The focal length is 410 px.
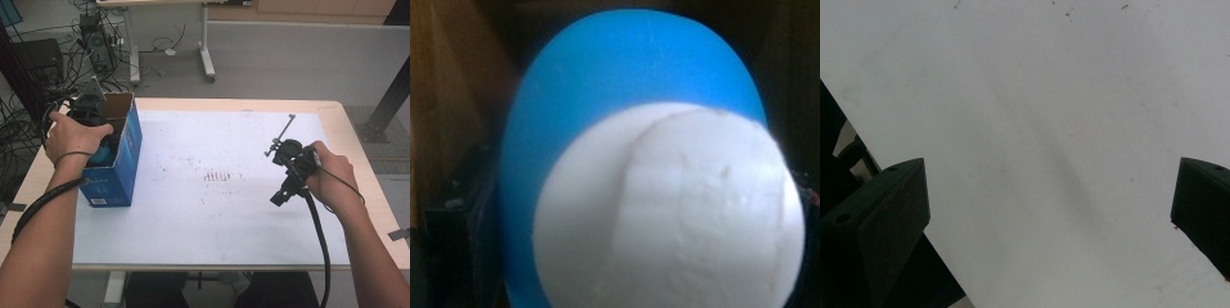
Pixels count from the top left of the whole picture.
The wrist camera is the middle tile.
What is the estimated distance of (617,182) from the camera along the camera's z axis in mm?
62

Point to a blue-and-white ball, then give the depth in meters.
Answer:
(645, 194), 0.060 meters

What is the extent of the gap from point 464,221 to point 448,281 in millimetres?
12

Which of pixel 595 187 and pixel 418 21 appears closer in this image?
pixel 595 187

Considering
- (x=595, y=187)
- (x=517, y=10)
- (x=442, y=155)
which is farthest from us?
(x=517, y=10)

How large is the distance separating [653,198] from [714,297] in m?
0.018

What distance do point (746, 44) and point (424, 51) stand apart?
0.302 feet

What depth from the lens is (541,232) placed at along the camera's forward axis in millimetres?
64

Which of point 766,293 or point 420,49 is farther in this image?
point 420,49

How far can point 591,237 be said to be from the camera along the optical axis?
0.062 m

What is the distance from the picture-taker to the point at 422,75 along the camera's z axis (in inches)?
3.45

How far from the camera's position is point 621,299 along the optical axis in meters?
0.061

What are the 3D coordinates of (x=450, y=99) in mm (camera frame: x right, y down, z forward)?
(-40, -13, 95)

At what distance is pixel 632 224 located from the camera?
60 mm

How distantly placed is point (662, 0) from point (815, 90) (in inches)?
6.04

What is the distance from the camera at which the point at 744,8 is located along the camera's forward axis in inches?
4.89

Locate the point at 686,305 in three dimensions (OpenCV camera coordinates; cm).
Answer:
(1.1, 2.2, 6.2)

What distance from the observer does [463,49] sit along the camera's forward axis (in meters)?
0.120
